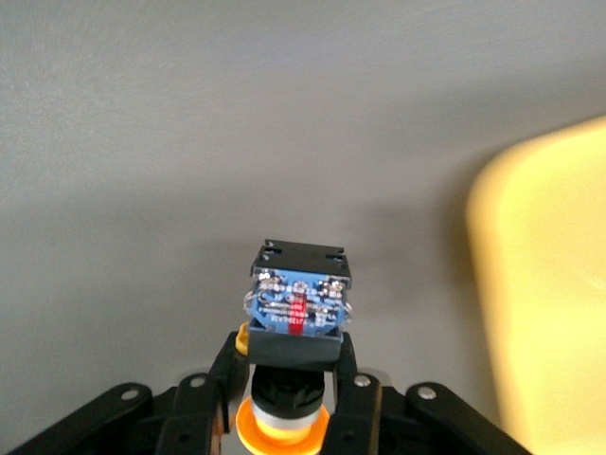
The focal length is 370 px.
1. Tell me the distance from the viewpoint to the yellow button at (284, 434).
~14.6 cm
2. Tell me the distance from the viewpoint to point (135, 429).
~10.5 cm
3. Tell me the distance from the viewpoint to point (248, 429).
~15.1 cm
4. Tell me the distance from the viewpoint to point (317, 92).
~20.4 cm
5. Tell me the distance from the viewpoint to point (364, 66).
~20.1 cm
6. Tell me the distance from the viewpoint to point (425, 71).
~20.2 cm
